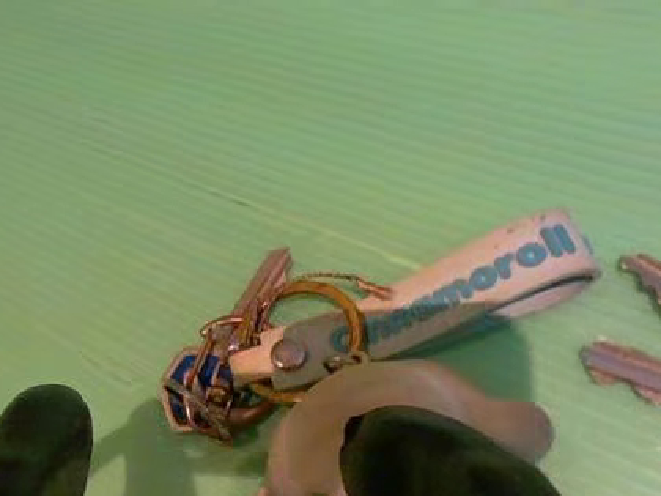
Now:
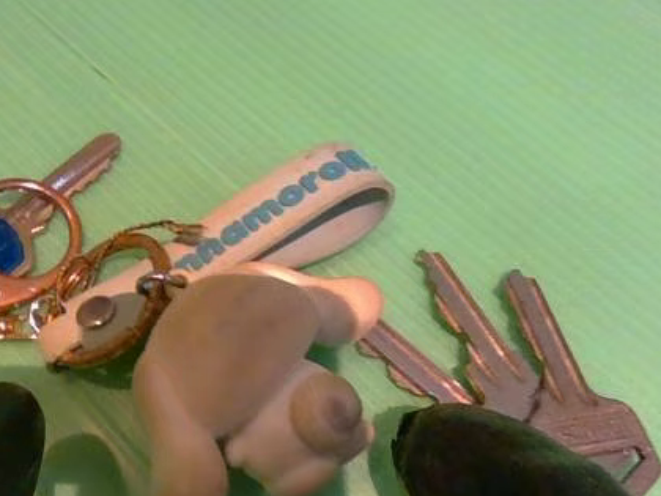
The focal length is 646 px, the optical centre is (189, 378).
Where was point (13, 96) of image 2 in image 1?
[178, 252]
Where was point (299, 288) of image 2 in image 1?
moved
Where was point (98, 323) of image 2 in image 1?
moved
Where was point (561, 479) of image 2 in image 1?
on the gripper
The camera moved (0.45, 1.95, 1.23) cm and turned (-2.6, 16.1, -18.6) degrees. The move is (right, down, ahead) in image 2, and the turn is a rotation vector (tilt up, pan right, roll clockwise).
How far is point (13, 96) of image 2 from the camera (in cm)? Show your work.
In image 1: (178, 252)
Lens distortion: small
Corrected for the turn = (178, 252) rotated by (2.6, -16.1, 18.6) degrees = (42, 189)
Shift in y = 189 − 96 = 93 px
Pixels from centre = 189 − 378 = -189 px
Depth = (focal length × move down − pixels from centre × move ahead) ÷ shift = (646 × 1.95 − (-189) × 1.23) ÷ 93 = (1259.7 − (-232.47)) ÷ 93 = 1492.17 ÷ 93 = 16.0 cm
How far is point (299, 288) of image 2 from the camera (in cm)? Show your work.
In image 1: it moved, so can't triangulate
Depth by eye ≈ 10.3 cm
